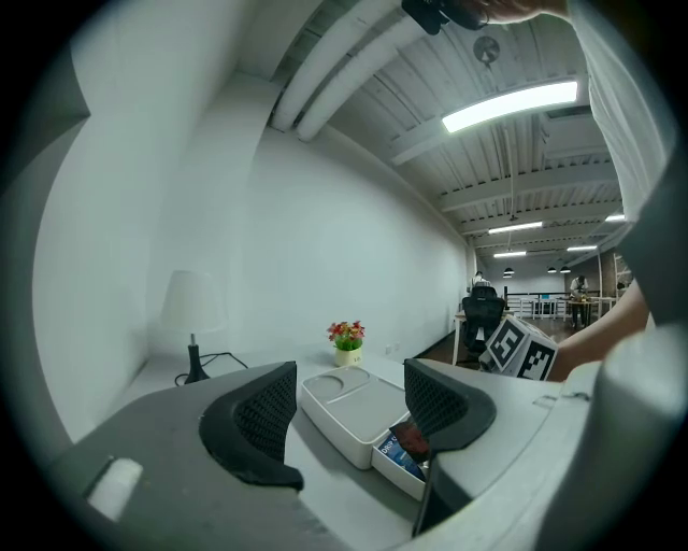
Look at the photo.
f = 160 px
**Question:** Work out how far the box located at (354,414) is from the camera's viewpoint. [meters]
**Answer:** about 0.272 m

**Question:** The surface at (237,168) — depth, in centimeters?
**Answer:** about 68.2 cm

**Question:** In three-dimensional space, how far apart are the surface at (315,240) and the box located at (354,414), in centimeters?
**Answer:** about 115.0 cm

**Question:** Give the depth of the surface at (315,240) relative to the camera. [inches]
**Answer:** about 48.7 in

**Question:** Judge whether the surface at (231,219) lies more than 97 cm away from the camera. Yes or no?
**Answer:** no

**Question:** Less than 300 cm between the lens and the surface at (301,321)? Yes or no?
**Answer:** yes

